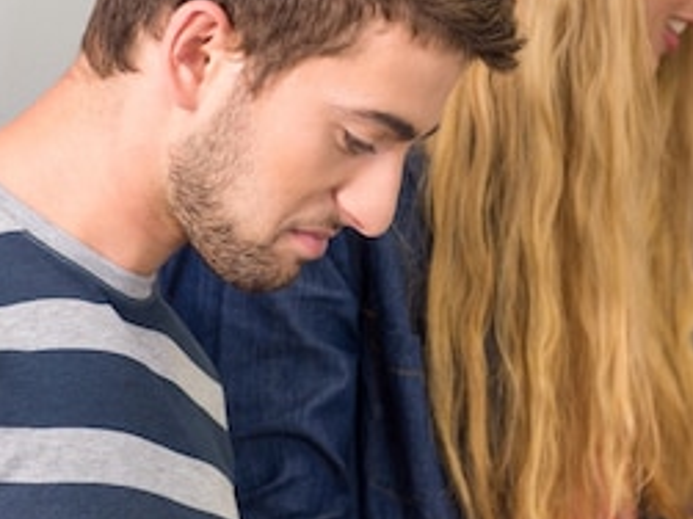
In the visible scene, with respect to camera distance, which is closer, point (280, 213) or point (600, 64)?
point (280, 213)

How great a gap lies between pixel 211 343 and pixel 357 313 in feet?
0.36

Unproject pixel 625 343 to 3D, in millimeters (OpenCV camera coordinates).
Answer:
(199, 60, 1694)

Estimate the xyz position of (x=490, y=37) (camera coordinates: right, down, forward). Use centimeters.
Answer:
(8, -13, 135)

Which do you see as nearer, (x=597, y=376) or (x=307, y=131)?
(x=307, y=131)

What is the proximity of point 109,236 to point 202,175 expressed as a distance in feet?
0.21

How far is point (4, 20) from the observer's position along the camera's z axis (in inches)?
63.1

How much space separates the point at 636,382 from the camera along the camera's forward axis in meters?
1.71

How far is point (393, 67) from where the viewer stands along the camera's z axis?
51.8 inches

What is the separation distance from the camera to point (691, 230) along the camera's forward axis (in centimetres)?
184

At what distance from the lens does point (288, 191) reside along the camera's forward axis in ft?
4.36

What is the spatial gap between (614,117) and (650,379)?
8.3 inches

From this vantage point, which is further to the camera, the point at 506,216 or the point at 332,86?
the point at 506,216

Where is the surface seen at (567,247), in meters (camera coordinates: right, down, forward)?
(0.16, -0.01, 1.68)

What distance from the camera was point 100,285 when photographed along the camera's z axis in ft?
4.36

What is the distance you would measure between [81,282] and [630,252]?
20.5 inches

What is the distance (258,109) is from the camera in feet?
4.27

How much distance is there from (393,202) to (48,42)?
0.38 meters

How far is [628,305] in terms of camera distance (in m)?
1.70

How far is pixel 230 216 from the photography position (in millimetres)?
1320

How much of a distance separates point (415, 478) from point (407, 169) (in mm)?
213
